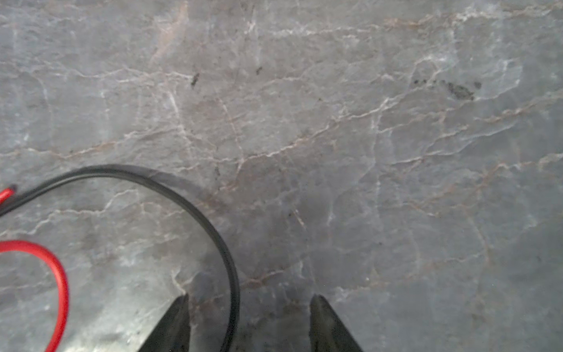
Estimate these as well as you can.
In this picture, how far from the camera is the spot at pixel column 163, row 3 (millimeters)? 100
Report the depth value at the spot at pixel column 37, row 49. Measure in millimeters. 93
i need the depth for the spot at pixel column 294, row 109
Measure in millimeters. 107
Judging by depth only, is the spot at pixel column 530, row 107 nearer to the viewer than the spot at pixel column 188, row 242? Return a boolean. False
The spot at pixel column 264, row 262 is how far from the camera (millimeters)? 104
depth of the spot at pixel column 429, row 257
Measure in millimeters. 112
